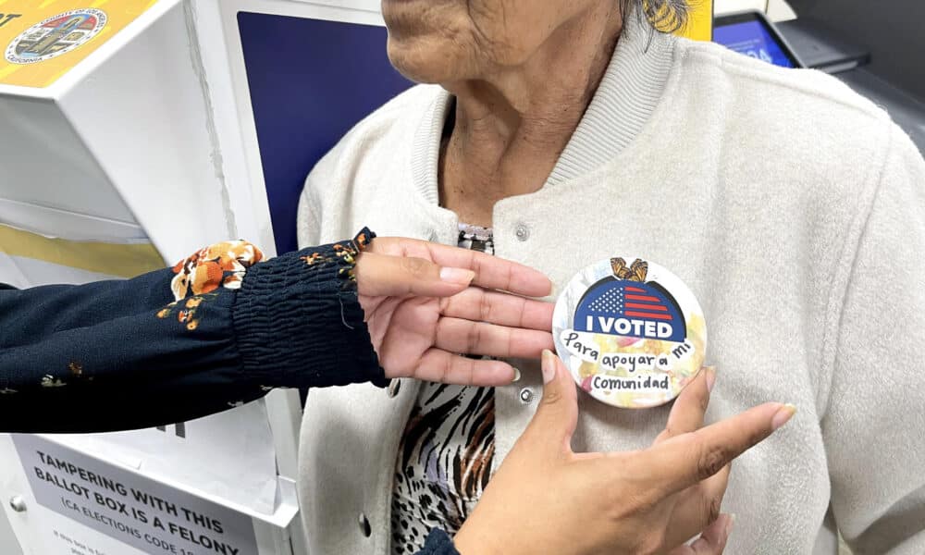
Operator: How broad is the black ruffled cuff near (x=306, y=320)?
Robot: About 0.087 m
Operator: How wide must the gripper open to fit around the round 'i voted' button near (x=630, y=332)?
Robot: About 0.087 m
